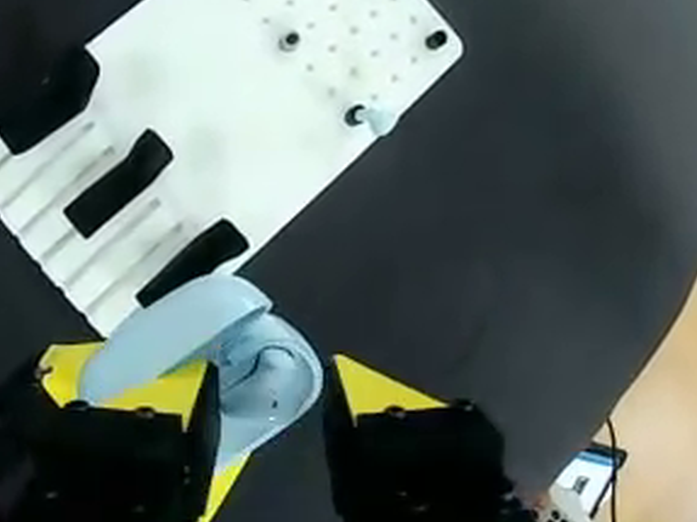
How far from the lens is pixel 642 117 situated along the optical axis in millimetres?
398

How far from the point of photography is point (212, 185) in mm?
284

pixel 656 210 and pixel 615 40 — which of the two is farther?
pixel 656 210

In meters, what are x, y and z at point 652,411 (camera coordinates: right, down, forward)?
(1.001, 0.530, 1.434)

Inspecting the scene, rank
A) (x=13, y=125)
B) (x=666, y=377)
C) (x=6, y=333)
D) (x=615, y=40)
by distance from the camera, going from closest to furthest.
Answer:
(x=13, y=125) < (x=6, y=333) < (x=615, y=40) < (x=666, y=377)

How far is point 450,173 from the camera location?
1.105 feet

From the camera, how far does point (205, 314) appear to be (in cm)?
10.2

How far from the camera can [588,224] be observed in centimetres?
38.2

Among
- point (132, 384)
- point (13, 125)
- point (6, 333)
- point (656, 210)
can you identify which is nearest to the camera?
point (132, 384)

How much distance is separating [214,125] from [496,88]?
0.200 meters

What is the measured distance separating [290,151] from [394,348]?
0.473 ft

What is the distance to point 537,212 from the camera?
364 millimetres

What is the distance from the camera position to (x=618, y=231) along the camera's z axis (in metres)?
0.395

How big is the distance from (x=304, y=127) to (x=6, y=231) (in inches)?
7.54

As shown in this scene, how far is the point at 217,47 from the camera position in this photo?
27.5 centimetres

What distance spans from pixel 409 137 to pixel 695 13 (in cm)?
41.6

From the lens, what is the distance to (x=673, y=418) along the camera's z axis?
1.495 metres

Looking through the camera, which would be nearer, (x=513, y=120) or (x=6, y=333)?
(x=6, y=333)

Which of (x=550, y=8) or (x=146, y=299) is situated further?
(x=550, y=8)

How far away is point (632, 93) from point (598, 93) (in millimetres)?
49

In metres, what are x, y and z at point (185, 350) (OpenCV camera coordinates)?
(-0.032, 0.019, 0.099)

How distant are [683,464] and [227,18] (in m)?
2.133

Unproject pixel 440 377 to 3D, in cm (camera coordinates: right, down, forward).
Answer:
(6.5, 8.2, 35.0)
